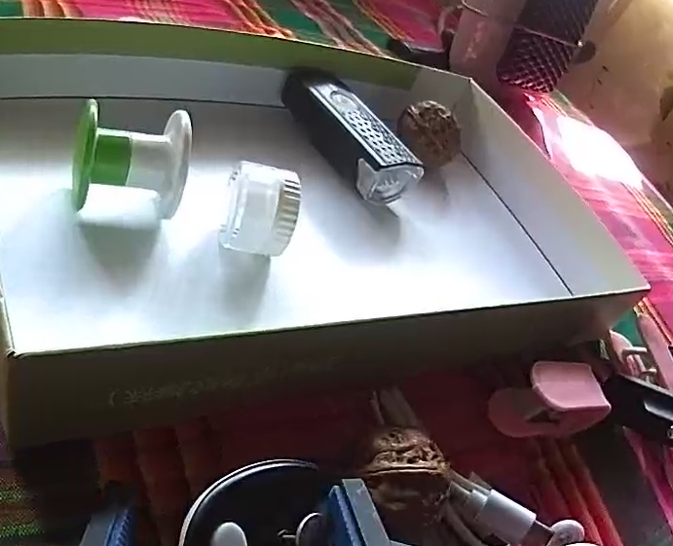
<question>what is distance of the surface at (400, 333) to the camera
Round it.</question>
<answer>~15 centimeters</answer>
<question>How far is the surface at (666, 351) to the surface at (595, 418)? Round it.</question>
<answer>~7 centimeters</answer>
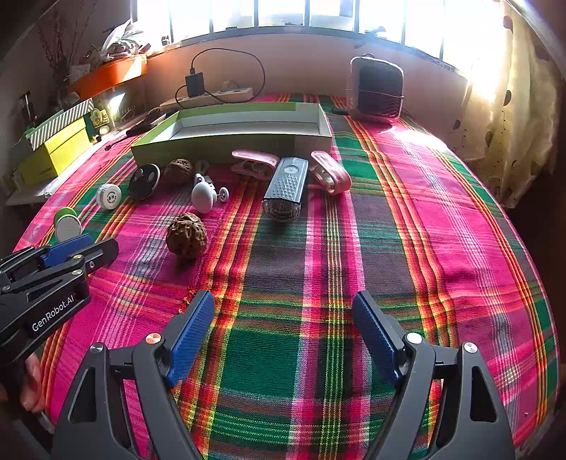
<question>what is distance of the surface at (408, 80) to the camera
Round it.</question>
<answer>~43 centimeters</answer>
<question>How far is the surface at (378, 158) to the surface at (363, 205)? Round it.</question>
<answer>~11 centimeters</answer>
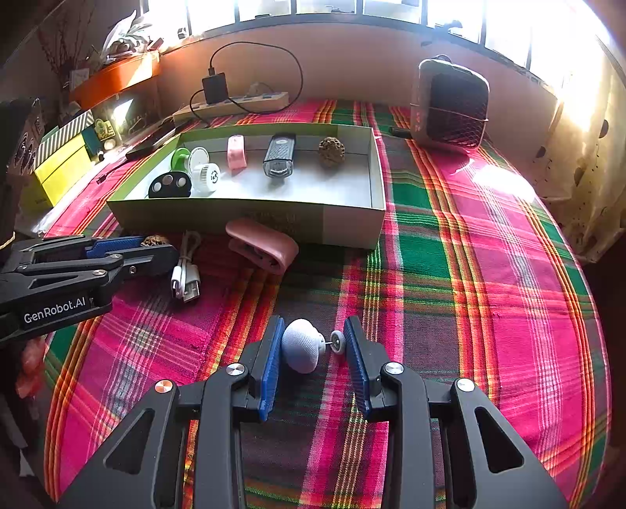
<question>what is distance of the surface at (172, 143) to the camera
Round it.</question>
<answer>~24 centimeters</answer>
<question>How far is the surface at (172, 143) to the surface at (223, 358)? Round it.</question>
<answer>~27 centimeters</answer>
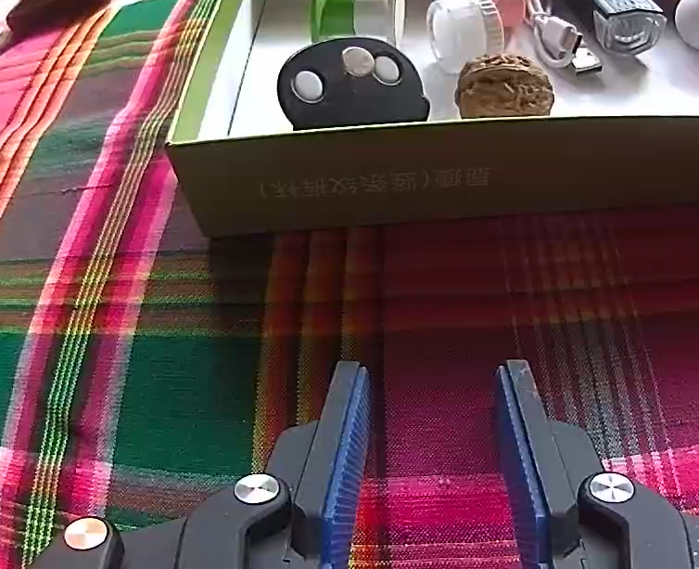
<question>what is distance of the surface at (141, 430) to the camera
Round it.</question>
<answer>~13 centimeters</answer>
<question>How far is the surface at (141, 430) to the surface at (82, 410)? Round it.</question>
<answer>~2 centimeters</answer>
